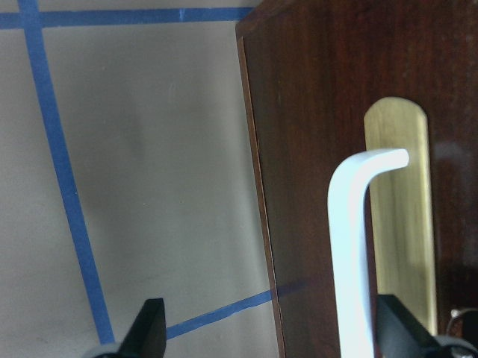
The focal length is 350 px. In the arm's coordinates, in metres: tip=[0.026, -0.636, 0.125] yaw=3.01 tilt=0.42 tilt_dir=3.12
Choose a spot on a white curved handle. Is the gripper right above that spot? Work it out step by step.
White curved handle: at (355, 171)
Spot straight below the gripper: (192, 242)
Gap right in the image ≈ 0.021 m
Gap up in the image ≈ 0.062 m
Image right, in the arm's axes = (cos(yaw), sin(yaw)) = (cos(3.01), sin(3.01)) = (-0.991, 0.131)
Image up, in the arm's axes = (-sin(yaw), cos(yaw)) = (-0.131, -0.991)
Move = gap right × image right + gap up × image up = 0.021 × (-0.991, 0.131) + 0.062 × (-0.131, -0.991) = (-0.029, -0.059) m
Goal = tip + move = (0.026, -0.636) + (-0.029, -0.059) = (-0.003, -0.695) m
Distance to move = √((-0.029)² + (-0.059)²) = 0.066 m
Lined up (within 0.02 m)? 0.066 ≥ 0.02, so no
